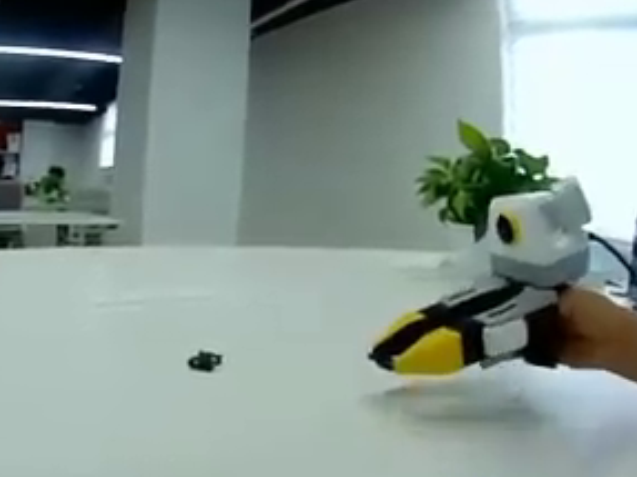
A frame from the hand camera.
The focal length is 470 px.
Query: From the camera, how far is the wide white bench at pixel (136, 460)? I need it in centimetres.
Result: 21 cm
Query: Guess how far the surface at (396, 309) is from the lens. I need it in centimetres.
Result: 64 cm
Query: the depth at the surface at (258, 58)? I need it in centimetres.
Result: 413 cm
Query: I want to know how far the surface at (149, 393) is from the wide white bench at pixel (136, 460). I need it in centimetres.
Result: 9 cm
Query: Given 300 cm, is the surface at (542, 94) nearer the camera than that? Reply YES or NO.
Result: YES
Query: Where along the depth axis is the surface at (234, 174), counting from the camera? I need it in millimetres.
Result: 3146 mm
